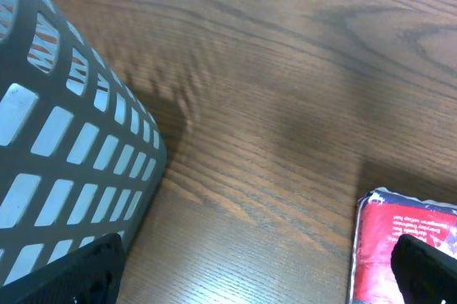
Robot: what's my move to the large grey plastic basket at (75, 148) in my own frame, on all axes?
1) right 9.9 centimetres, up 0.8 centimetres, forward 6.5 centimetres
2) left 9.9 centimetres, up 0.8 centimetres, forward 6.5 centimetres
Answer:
2
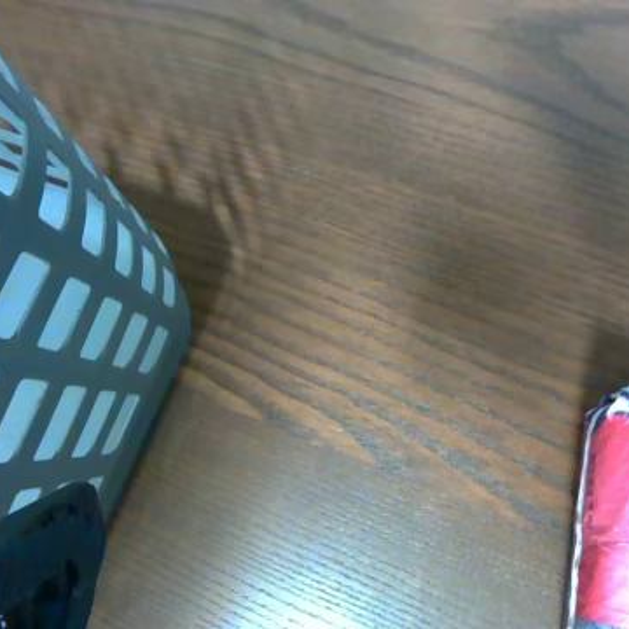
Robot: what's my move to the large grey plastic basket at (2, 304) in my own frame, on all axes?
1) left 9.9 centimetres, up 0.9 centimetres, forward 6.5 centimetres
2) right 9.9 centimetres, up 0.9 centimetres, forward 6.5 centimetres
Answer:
1
